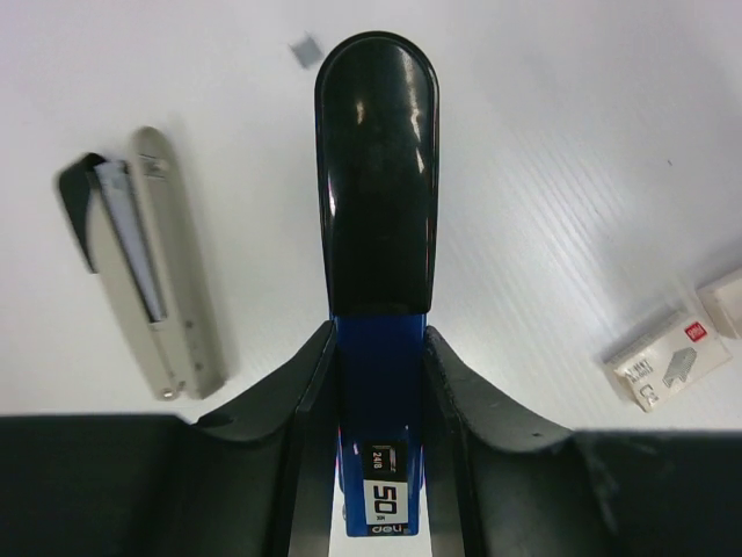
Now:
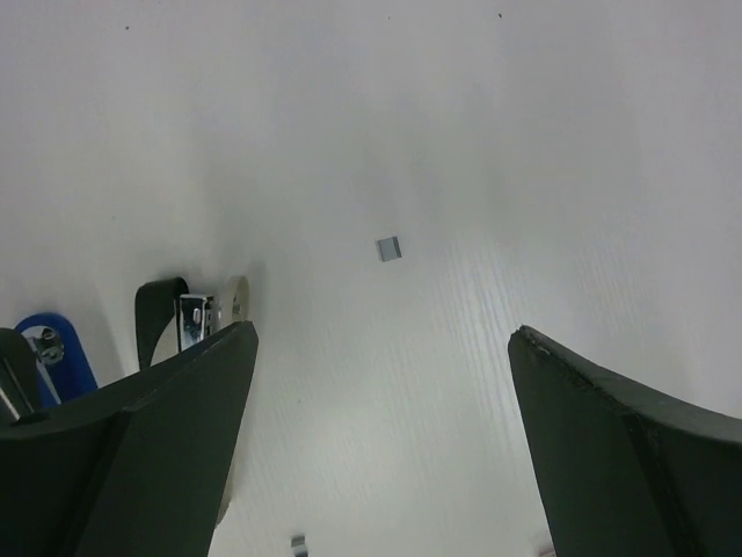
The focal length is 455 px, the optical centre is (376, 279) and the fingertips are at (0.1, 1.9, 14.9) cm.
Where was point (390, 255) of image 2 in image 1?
[310, 61]
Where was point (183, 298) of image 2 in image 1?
[96, 169]
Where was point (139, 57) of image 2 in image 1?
out of view
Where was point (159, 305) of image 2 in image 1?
[77, 188]
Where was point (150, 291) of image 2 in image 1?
[63, 175]
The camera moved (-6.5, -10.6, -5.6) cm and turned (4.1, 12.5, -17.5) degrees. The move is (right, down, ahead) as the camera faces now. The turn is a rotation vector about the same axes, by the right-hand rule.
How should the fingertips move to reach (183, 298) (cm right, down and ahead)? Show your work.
In image 1: (96, 169)
Lens distortion: small
With the camera's turn undone = (96, 169) rotated by (-4.1, -12.5, 17.5) degrees = (-2, 81)
Parallax in y = 81 − 298 = -217 px
Pixels from centre = 81 − 279 = -198 px
Depth = (focal length × move down − pixels from centre × move ahead) ÷ parallax = (455 × (-10.6) − (-198) × (-5.6)) ÷ (-217) = (-4823 − 1108.8) ÷ (-217) = -5931.8 ÷ (-217) = 27.3 cm
Right of the camera = (x − centre x) × depth ÷ focal length = (183 − 376) × 27.3 ÷ 455 = -11.6 cm
Down from the camera = (y − centre y) × depth ÷ focal length = (298 − 279) × 27.3 ÷ 455 = 1.1 cm
Offset = (right, down, depth) − fingertips = (-11.6, 1.1, 27.3) − (0.1, 1.9, 14.9) = (-11.7, -0.8, 12.4) cm
Is that point where the fingertips would close? no
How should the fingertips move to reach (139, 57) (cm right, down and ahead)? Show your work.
In image 1: out of view, so can't triangulate
Estimated depth ≈ 28.9 cm
Right of the camera ≈ -15.3 cm
Down from the camera ≈ -14.3 cm
Offset = (right, down, depth) − fingertips = (-15.3, -14.3, 28.9) − (0.1, 1.9, 14.9) = (-15.4, -16.2, 14.0) cm
Is that point where the fingertips would close? no
